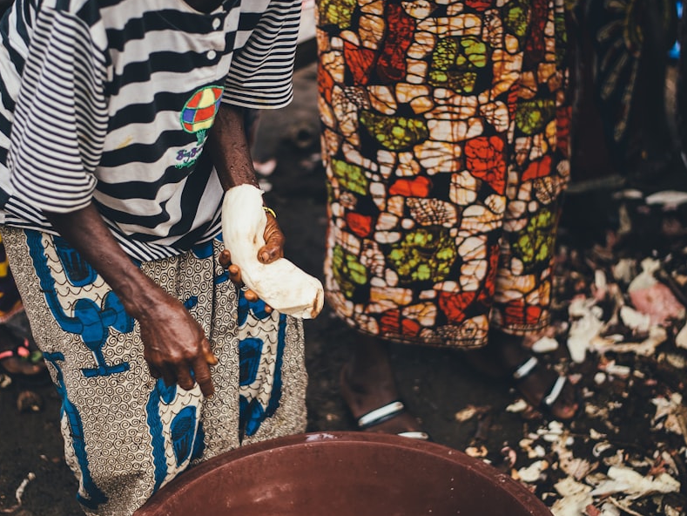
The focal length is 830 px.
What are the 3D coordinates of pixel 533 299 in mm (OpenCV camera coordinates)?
(609, 133, 2676)

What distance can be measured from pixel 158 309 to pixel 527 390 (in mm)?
1719

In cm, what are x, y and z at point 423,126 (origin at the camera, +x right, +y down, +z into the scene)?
(22, -36, 226)

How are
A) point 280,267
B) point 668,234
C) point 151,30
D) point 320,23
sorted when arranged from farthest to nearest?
point 668,234 > point 320,23 > point 280,267 > point 151,30

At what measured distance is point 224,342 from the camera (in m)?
1.91

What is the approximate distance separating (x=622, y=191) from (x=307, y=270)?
1633 mm

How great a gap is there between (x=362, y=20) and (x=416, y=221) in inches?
23.0

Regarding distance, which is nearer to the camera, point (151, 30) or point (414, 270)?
point (151, 30)

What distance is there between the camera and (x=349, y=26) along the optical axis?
222cm

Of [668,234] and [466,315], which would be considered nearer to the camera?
[466,315]

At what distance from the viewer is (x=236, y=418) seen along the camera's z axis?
6.58 feet

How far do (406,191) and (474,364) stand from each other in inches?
35.5

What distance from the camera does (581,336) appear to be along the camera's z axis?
3210 millimetres

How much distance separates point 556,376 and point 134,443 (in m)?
1.64

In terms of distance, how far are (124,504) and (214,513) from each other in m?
0.24

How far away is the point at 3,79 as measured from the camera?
151 centimetres

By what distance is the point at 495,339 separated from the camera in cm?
290

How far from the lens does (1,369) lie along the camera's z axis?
2.94 m

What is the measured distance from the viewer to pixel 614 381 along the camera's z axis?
2983 mm

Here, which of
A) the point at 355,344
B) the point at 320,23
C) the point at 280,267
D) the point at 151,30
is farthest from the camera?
the point at 355,344

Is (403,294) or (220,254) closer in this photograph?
(220,254)

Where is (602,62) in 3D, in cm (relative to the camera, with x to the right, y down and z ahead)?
(103, -77, 330)

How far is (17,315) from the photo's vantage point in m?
3.06
